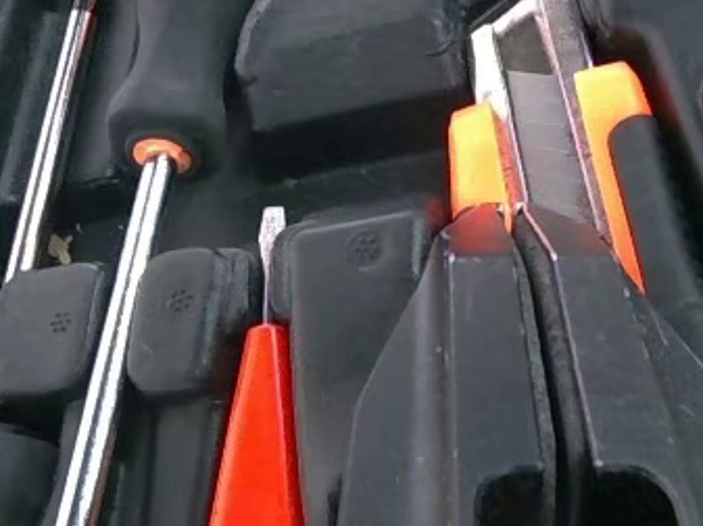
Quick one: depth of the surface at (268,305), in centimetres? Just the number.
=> 11.2
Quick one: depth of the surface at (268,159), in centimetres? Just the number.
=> 13.4
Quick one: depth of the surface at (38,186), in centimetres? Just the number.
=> 13.9
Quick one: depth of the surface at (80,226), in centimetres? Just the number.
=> 14.7
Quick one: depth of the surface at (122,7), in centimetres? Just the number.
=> 16.4
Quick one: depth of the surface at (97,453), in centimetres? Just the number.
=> 10.6
